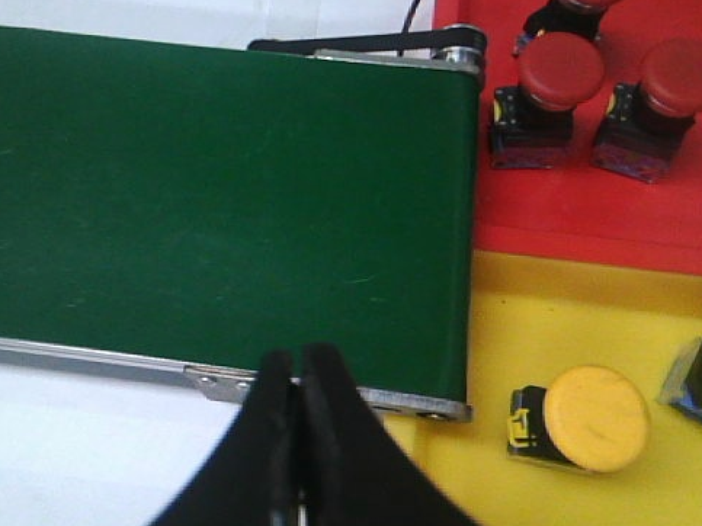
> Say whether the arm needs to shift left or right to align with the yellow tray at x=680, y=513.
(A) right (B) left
A
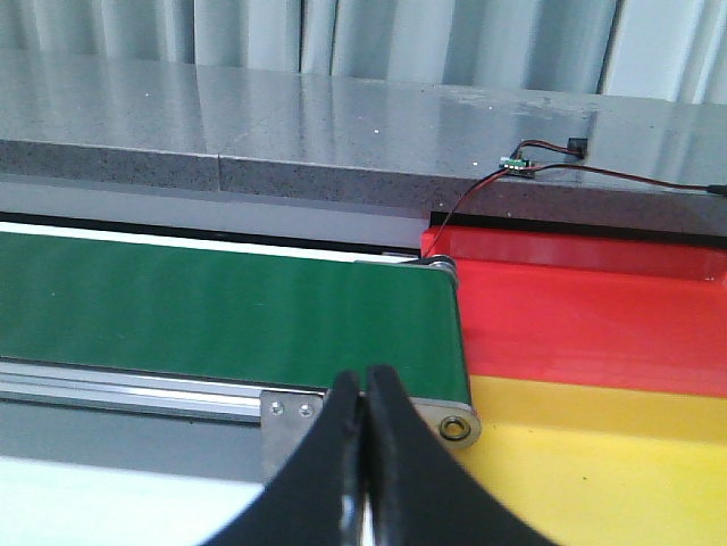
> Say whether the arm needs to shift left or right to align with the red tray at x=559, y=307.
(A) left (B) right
B
